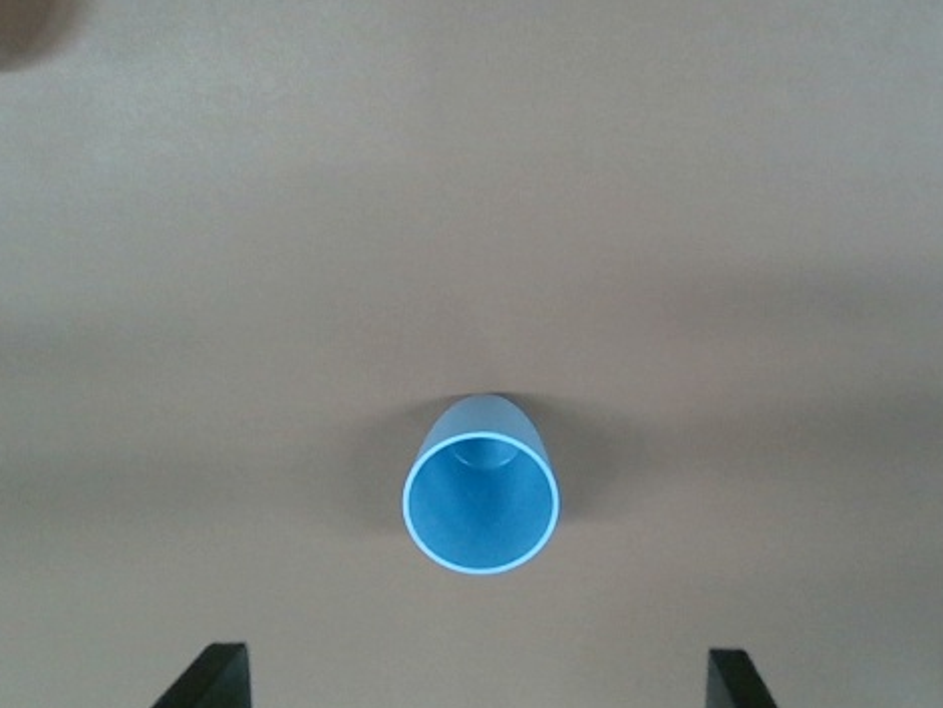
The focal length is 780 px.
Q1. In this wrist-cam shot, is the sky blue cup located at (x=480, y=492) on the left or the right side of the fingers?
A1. Left

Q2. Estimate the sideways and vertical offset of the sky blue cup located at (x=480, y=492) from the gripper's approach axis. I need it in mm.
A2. Left: 21 mm, down: 43 mm

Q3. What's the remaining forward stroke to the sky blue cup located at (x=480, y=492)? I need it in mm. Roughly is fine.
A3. About 312 mm

